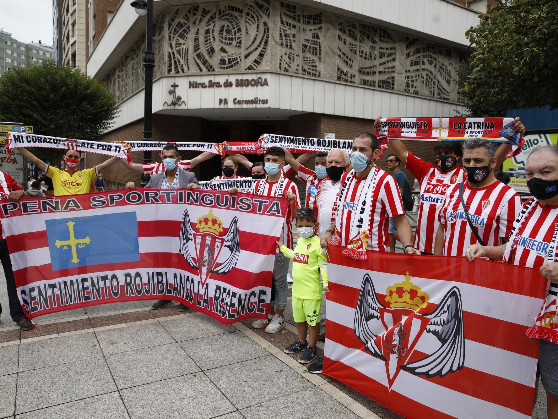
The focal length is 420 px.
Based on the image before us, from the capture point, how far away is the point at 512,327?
259 cm

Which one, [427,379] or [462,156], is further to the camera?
[462,156]

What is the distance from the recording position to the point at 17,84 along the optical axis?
1969cm

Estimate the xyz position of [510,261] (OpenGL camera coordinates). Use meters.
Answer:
(1.54, -0.35, -2.81)

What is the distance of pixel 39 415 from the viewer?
3.06 meters

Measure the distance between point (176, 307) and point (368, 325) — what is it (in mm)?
3081

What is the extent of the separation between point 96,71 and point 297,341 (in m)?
33.8

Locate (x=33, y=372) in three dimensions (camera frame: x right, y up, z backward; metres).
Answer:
(-2.18, -1.45, -3.70)

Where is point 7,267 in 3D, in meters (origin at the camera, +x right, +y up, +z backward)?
(-3.18, -0.68, -4.89)

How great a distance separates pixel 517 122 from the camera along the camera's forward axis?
376cm

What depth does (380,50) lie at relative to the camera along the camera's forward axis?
20.5 meters

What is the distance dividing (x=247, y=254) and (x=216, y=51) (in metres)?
15.7

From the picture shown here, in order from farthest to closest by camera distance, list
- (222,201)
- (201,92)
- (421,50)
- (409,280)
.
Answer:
(421,50) → (201,92) → (222,201) → (409,280)

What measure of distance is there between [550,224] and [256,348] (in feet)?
9.56

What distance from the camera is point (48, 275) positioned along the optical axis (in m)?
4.90

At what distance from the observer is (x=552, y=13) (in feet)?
21.8

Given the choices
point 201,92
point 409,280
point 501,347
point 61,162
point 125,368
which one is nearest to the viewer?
point 501,347

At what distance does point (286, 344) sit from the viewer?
4473mm

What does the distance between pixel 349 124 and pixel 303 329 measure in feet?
55.7

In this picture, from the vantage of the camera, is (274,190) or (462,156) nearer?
(462,156)

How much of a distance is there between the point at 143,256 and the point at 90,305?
0.85 metres

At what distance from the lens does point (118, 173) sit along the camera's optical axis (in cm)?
2867

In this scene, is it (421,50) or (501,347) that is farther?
(421,50)
